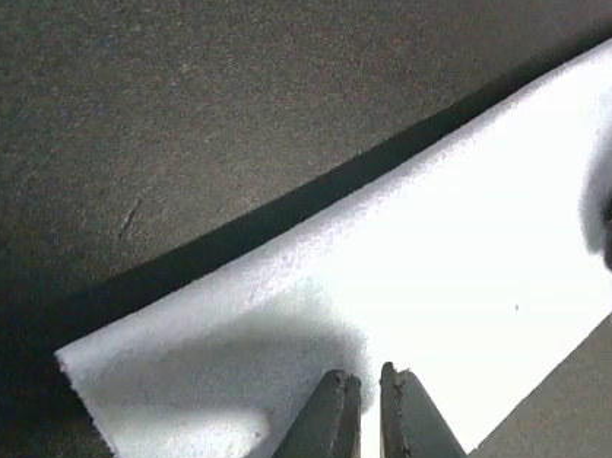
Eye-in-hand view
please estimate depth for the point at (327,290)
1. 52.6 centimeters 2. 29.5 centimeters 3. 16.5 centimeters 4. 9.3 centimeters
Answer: 4
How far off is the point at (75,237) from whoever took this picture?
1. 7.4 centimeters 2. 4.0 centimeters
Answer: 1
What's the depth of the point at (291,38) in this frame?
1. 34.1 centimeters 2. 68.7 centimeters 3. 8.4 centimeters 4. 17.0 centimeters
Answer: 3
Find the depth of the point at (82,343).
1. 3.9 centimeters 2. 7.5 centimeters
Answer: 2
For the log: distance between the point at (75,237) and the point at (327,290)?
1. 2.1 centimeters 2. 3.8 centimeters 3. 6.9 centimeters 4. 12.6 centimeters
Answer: 2
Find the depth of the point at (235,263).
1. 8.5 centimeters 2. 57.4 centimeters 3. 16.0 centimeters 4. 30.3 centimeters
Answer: 1
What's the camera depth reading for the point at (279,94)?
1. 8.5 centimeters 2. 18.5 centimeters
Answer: 1
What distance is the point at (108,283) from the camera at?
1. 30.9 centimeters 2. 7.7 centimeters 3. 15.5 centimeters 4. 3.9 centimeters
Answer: 2
